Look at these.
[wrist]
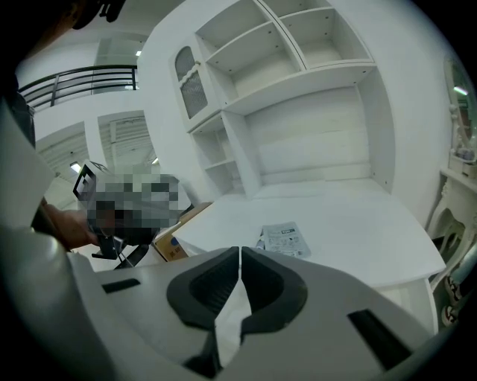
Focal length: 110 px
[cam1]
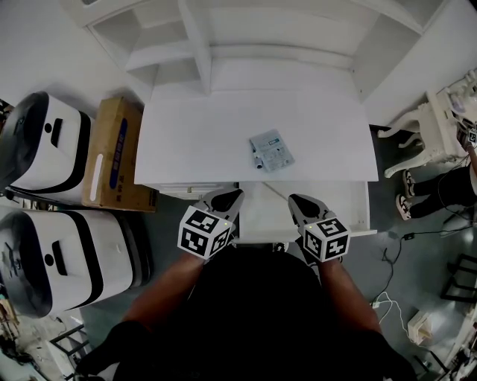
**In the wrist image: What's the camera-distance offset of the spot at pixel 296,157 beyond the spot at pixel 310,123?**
12.1 cm

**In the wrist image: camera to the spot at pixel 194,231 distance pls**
49.5 cm

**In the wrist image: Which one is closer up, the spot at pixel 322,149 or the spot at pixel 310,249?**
the spot at pixel 310,249

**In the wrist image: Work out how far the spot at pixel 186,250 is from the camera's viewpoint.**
54.2 cm

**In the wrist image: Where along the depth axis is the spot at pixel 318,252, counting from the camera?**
22.9 cm

